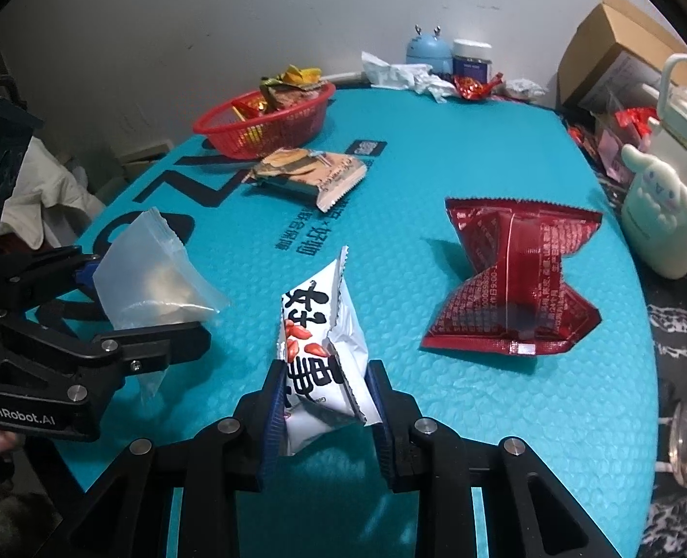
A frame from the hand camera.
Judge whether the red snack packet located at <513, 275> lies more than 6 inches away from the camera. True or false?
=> False
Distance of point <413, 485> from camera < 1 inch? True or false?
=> False
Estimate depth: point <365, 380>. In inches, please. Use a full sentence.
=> From where the picture was taken, point <365, 380> is about 3.8 inches away.
